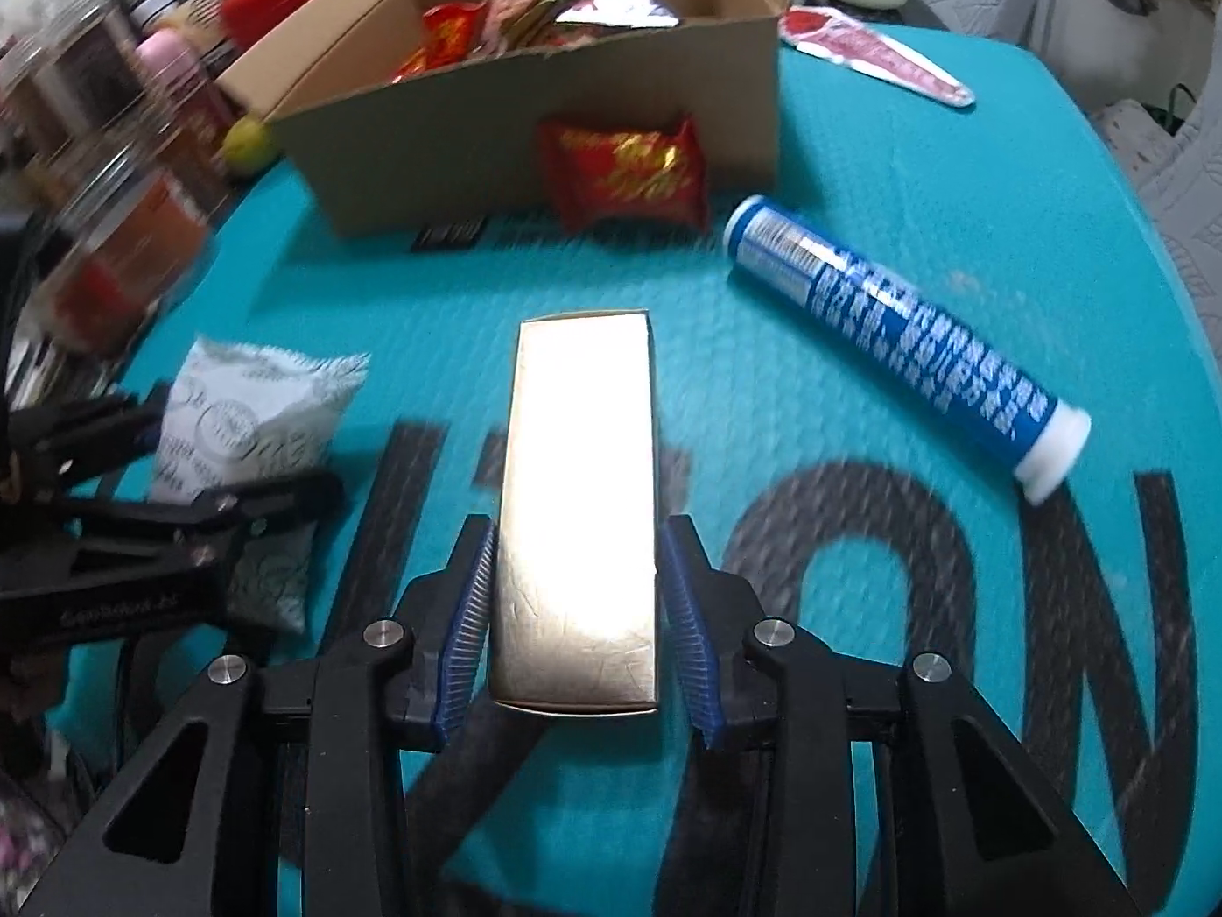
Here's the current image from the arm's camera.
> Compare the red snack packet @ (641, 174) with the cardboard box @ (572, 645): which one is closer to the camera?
cardboard box
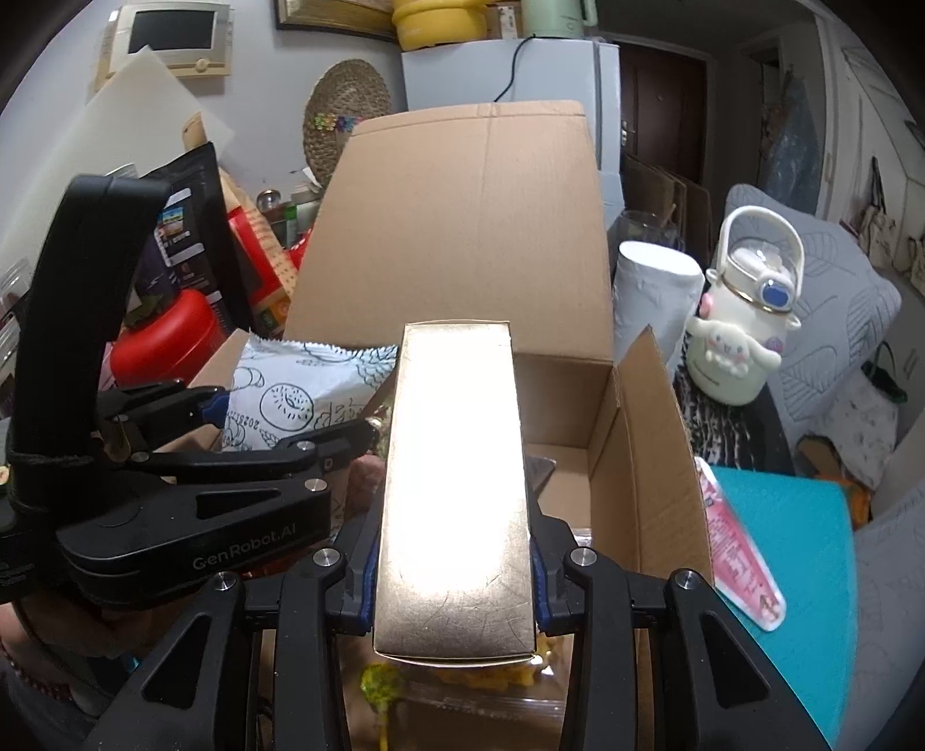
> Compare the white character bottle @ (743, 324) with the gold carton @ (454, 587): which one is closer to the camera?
gold carton
